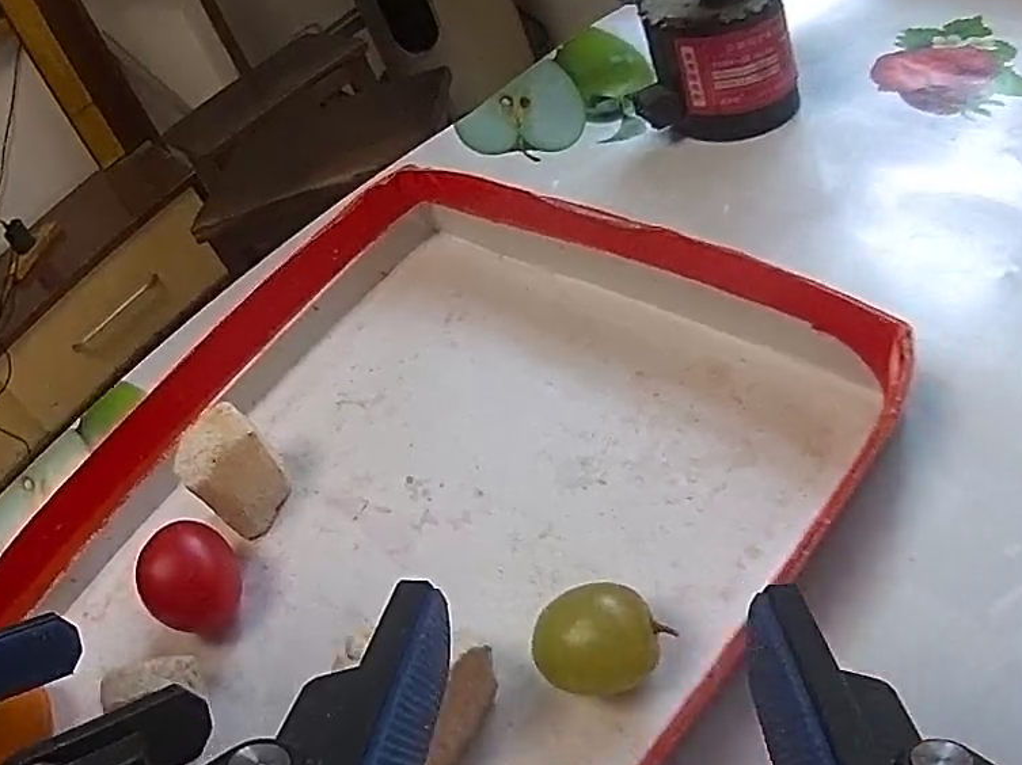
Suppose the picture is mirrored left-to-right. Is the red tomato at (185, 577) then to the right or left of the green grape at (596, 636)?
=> Right.
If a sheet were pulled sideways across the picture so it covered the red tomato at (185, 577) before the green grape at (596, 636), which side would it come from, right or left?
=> Left.
